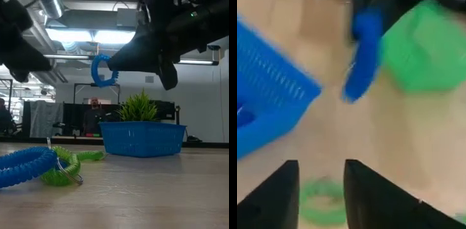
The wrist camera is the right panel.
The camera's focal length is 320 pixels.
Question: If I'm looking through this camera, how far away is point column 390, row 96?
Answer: About 16.9 in from the camera.

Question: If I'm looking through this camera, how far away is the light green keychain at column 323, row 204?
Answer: About 11.0 in from the camera.

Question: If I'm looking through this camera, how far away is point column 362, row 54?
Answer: About 7.6 in from the camera.

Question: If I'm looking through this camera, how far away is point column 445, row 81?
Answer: About 18.1 in from the camera.

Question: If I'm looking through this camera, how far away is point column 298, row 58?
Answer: About 17.0 in from the camera.

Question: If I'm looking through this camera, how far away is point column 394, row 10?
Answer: About 8.5 in from the camera.

